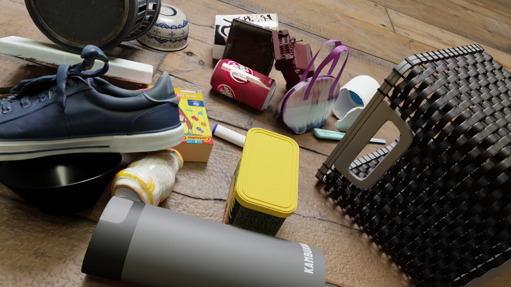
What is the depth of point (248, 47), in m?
0.693
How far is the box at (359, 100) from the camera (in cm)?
73.8
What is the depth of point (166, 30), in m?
0.726
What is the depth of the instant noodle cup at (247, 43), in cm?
76.1
